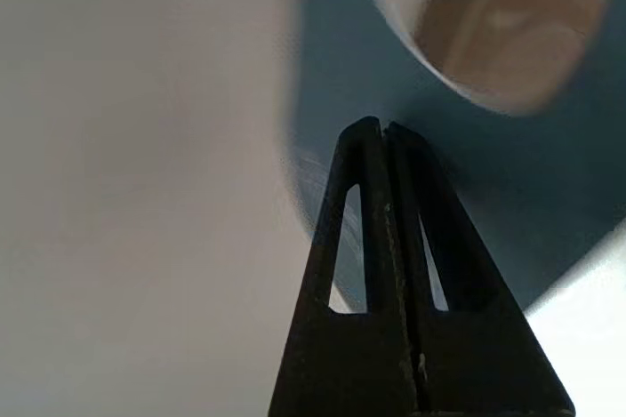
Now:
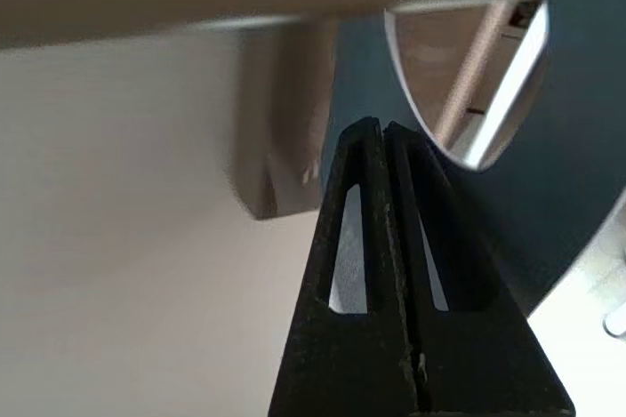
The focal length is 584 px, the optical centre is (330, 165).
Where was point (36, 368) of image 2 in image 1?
[160, 285]
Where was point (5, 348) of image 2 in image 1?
[141, 262]
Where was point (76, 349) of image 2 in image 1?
[197, 272]
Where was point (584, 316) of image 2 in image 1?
out of view
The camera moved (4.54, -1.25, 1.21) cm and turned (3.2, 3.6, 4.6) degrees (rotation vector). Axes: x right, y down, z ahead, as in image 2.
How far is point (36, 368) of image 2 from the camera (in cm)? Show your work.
Match in image 1: (160, 285)
Lens distortion: small
With the camera's turn undone = (160, 285) rotated by (-3.2, -3.6, -4.6) degrees = (129, 338)
Disparity in x = 129 - 36 = 93 px
Pixels from centre = 129 - 330 = -201 px
Depth = (focal length * move right - pixels from centre * move ahead) / disparity = (584 * 4.54 - (-201) * 1.21) / 93 = (2651.36 - (-243.21)) / 93 = 2894.57 / 93 = 31.1 cm
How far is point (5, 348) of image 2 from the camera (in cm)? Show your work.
Match in image 1: (141, 262)
Lens distortion: small
With the camera's turn undone = (141, 262) rotated by (-3.2, -3.6, -4.6) degrees = (107, 315)
Disparity in x = 107 - 5 = 102 px
Pixels from centre = 107 - 330 = -223 px
Depth = (focal length * move right - pixels from centre * move ahead) / disparity = (584 * 4.54 - (-223) * 1.21) / 102 = (2651.36 - (-269.83)) / 102 = 2921.19 / 102 = 28.6 cm
